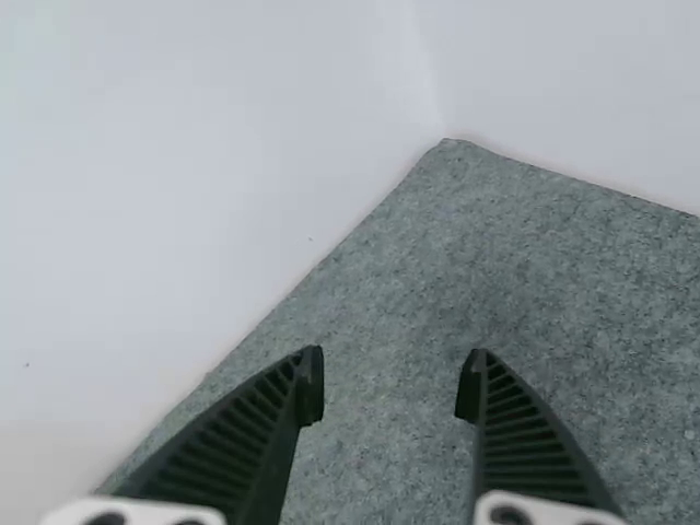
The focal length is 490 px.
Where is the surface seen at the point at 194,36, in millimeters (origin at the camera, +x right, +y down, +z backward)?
(-112, -150, -330)

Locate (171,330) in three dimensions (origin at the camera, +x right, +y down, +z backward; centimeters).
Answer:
(-15.7, 5.6, -40.7)

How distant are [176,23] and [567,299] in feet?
1.081

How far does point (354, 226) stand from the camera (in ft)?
1.594

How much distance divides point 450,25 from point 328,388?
32.1 cm

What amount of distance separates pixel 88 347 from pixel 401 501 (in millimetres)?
252

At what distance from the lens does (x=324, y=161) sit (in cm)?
44.2

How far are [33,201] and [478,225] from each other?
330 millimetres

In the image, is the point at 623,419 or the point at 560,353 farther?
the point at 560,353

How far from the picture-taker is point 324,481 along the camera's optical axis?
13.88 inches

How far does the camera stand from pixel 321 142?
433mm

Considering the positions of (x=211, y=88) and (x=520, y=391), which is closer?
(x=520, y=391)

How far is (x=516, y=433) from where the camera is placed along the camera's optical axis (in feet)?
0.306

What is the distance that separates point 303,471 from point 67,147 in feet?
0.886

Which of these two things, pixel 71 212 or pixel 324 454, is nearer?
pixel 71 212

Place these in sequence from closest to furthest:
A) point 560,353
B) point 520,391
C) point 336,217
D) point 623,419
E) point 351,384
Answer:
point 520,391 < point 623,419 < point 560,353 < point 351,384 < point 336,217

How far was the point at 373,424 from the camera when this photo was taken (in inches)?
14.31

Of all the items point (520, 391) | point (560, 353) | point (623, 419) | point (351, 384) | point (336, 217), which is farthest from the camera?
point (336, 217)

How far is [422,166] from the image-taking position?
0.496 metres

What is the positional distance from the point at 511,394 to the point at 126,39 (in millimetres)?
313

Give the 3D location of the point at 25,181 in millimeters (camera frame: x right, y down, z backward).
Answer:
(-204, -50, -299)

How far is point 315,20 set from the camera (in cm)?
38.4

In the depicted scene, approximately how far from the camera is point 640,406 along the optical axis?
31.0 cm
